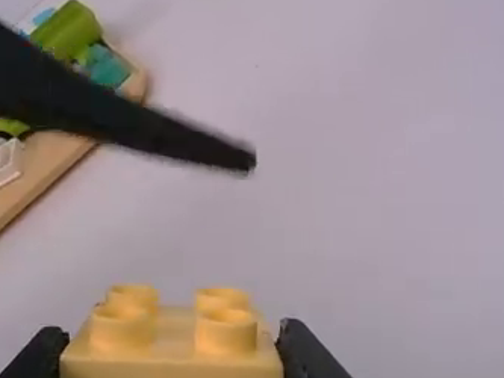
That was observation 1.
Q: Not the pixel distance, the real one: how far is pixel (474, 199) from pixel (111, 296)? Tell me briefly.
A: Roughly 9.1 inches in a straight line.
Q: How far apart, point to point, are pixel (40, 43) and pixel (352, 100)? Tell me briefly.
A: 13.0 inches
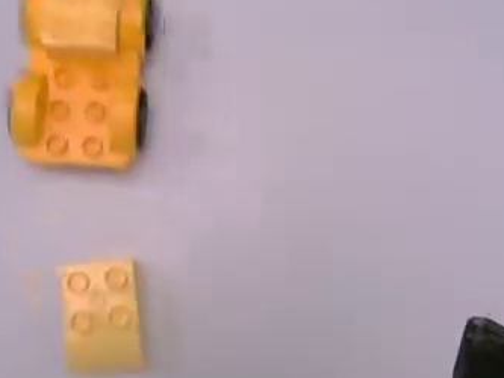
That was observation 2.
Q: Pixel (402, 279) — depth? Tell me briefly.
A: Looks like 11.3 inches.
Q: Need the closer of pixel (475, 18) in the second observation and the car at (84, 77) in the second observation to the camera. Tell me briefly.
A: The car at (84, 77) in the second observation, I think.
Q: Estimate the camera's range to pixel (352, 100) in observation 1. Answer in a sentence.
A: The camera is 14.5 inches from pixel (352, 100) in observation 1.
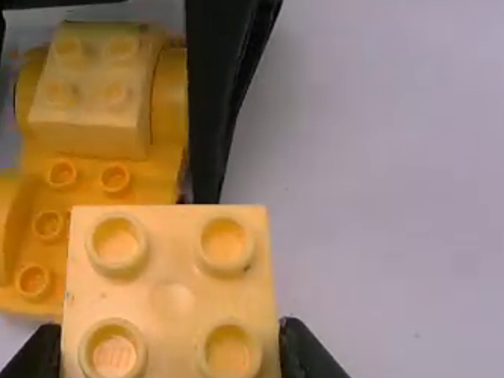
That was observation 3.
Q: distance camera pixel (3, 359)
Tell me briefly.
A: Somewhere near 6.6 inches.
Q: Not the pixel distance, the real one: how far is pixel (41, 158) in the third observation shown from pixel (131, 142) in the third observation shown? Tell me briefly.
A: Estimated: 1.2 inches.
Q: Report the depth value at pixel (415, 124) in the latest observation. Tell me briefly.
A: 8.0 inches from the camera.
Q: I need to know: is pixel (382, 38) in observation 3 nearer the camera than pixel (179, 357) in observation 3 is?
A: No.
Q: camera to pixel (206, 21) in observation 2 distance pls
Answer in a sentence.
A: That's 11.6 inches.
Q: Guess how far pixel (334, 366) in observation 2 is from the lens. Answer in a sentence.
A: The depth is 10.9 inches.
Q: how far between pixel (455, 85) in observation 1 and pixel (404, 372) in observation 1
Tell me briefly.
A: Looks like 6.4 inches.
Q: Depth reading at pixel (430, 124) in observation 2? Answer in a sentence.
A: Pixel (430, 124) in observation 2 sits about 11.8 inches away.
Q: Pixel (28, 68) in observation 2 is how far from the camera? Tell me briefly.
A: 10.2 inches from the camera.
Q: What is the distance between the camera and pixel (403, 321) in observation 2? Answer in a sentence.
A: Pixel (403, 321) in observation 2 sits about 11.2 inches away.
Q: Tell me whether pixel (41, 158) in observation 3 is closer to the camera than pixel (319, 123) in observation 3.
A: Yes.
